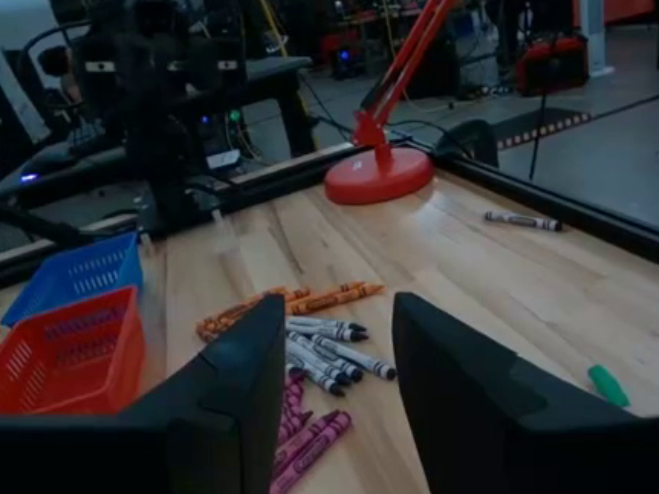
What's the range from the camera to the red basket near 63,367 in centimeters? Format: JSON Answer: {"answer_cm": 45}
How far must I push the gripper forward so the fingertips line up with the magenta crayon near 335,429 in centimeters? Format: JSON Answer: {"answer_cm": 15}
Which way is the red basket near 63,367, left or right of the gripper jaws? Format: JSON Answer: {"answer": "left"}
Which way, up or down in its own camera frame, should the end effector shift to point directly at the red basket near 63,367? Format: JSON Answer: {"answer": "down"}
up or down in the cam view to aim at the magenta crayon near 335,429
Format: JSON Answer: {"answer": "down"}
